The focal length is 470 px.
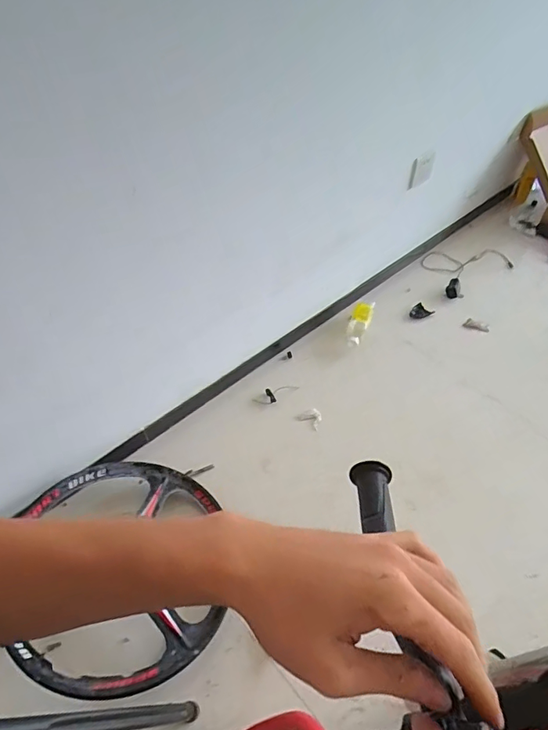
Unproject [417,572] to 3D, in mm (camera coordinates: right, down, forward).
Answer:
(75, 108, 243)

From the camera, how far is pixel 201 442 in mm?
1106

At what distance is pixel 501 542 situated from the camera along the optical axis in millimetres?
946

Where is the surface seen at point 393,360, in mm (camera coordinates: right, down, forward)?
(310, -11, 1211)

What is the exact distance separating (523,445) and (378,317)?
50.3 centimetres

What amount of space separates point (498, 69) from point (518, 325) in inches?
26.57

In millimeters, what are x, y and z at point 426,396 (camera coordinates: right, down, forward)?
(367, 76, 1121)

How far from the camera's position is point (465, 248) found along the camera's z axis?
155.7 centimetres

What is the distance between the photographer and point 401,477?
3.407 ft

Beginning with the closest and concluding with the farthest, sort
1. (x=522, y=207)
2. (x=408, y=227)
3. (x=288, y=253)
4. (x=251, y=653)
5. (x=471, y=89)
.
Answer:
(x=251, y=653), (x=288, y=253), (x=471, y=89), (x=408, y=227), (x=522, y=207)

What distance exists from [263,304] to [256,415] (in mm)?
272

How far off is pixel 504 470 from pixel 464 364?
297 mm

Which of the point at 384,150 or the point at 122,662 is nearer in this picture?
the point at 122,662

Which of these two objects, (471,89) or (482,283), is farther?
(482,283)

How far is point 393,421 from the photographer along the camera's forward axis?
1.100 m

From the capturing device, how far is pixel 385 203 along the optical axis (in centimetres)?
125.1

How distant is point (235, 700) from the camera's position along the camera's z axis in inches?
30.22

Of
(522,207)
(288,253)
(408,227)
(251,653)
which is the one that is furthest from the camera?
(522,207)

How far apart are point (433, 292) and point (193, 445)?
85.1 centimetres

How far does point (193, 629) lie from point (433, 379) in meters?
0.770

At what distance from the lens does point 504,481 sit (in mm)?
1004

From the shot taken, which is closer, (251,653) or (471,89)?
(251,653)

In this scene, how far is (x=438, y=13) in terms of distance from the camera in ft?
3.095
